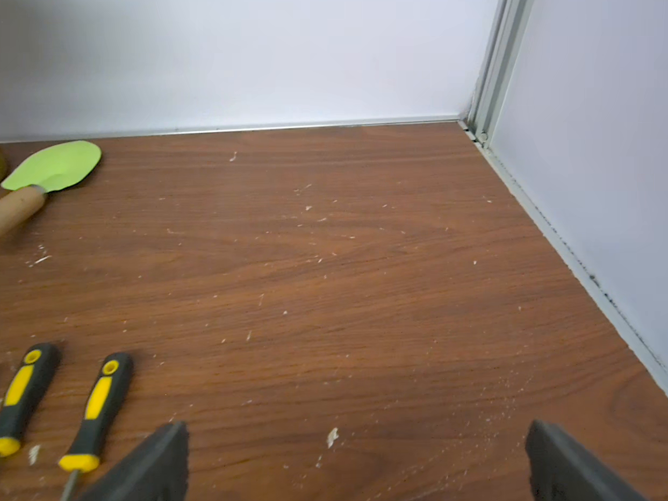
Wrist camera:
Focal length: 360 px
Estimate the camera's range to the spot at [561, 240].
0.382 metres
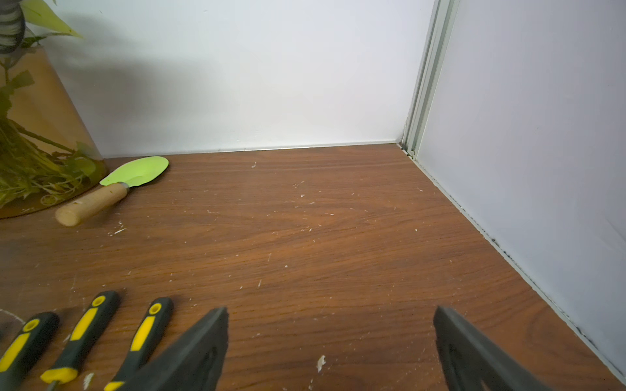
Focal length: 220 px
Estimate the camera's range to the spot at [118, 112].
0.406 metres
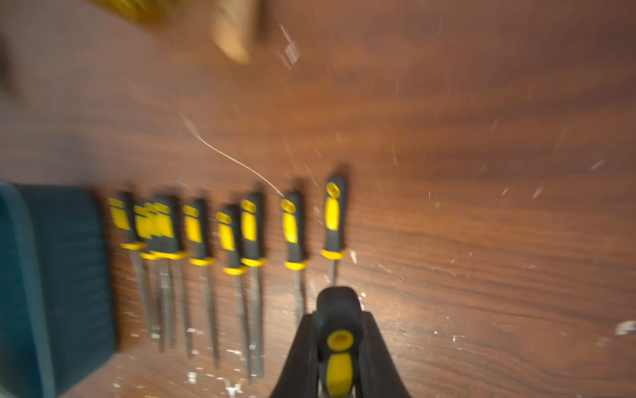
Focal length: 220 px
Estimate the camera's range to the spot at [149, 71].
0.236 metres
